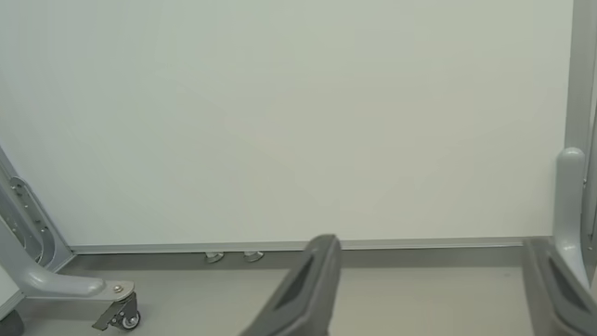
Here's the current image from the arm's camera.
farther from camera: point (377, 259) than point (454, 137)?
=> Yes
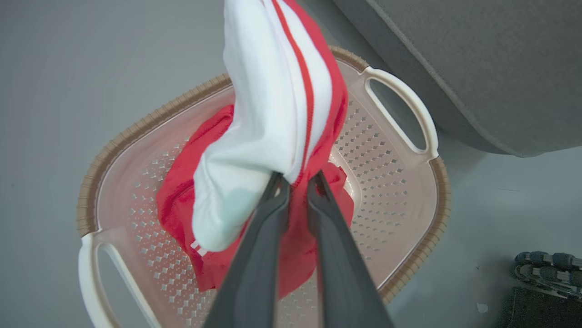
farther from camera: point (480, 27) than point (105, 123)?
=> No
